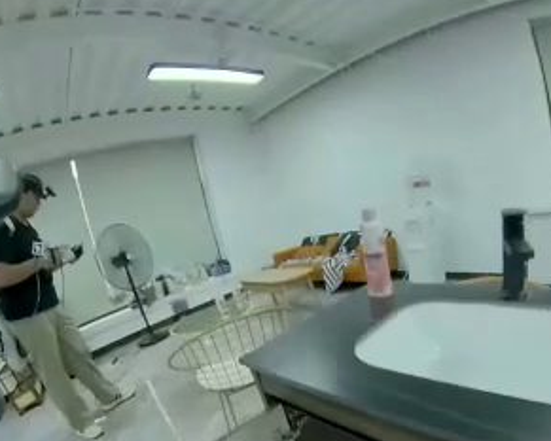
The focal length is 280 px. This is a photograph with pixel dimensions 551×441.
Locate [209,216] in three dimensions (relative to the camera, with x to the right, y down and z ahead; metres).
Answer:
(-0.993, -0.074, 4.455)

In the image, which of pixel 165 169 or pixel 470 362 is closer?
pixel 470 362

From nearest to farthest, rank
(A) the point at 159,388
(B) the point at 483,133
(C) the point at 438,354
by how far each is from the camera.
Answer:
(C) the point at 438,354, (A) the point at 159,388, (B) the point at 483,133

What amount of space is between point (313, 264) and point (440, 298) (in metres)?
2.91

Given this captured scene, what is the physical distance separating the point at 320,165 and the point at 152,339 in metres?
3.00

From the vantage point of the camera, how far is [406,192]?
2.72 metres

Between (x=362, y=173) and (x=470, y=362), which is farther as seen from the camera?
(x=362, y=173)

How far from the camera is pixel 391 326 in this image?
47.3 centimetres

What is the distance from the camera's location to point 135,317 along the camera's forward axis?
3.39 meters

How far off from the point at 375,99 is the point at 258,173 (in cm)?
224.9

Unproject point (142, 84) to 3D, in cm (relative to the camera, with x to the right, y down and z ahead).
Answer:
(-147.9, -155.9, 321.4)

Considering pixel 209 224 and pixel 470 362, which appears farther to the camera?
pixel 209 224

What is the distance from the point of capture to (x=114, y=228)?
10.009ft

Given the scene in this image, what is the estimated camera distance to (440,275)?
8.414 feet

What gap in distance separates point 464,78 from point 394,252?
1.99 metres

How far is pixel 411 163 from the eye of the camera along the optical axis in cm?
292.1

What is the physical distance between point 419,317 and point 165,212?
160.13 inches

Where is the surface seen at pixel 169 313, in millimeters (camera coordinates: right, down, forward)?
(-1427, 1139, 3603)

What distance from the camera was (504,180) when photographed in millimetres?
2184

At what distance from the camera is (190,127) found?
4.31 metres

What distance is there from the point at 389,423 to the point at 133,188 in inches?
167.31

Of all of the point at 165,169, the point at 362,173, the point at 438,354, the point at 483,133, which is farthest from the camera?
the point at 165,169

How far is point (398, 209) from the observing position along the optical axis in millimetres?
3116
